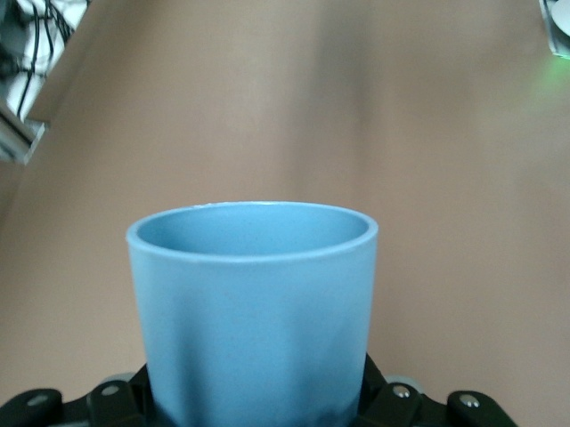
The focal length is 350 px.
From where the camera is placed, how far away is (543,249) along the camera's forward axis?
0.512 metres

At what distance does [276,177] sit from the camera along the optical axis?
1.719ft

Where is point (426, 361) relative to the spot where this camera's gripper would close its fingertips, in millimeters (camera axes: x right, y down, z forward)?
(186, 121, 271)

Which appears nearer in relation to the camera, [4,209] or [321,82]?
[4,209]

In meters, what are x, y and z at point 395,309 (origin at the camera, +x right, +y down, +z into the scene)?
(0.144, 0.123, 0.459)

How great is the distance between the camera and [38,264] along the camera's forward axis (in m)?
0.443

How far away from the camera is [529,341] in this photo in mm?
456

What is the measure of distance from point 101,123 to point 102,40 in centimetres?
18.4

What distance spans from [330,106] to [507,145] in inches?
12.22

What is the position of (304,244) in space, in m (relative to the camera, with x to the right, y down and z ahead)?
(0.007, 0.011, 0.146)

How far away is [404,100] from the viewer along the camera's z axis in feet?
1.999

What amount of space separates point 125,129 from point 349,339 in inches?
21.18

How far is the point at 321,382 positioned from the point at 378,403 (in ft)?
0.061

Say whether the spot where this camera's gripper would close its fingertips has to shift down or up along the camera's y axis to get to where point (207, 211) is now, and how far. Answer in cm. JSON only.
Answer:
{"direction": "up", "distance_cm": 6.5}

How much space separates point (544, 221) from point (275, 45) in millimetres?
543

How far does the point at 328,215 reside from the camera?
140mm

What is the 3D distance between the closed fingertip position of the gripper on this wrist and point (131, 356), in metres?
0.320

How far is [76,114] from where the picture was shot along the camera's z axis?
21.26 inches

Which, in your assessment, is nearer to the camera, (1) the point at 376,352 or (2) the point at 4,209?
(1) the point at 376,352

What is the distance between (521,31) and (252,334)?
0.898m

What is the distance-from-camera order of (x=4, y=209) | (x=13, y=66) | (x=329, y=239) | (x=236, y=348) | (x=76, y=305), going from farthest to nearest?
(x=13, y=66)
(x=4, y=209)
(x=76, y=305)
(x=329, y=239)
(x=236, y=348)

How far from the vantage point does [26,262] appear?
1.452 ft

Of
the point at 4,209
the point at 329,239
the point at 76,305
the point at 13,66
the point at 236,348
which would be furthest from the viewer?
the point at 13,66

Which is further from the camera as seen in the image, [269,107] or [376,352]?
[269,107]

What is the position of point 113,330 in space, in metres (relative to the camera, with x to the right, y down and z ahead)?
(-0.213, 0.139, 0.419)

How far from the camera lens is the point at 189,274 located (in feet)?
0.272

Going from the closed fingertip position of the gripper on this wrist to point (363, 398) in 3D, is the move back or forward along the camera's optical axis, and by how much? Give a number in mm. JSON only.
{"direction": "back", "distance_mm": 47}
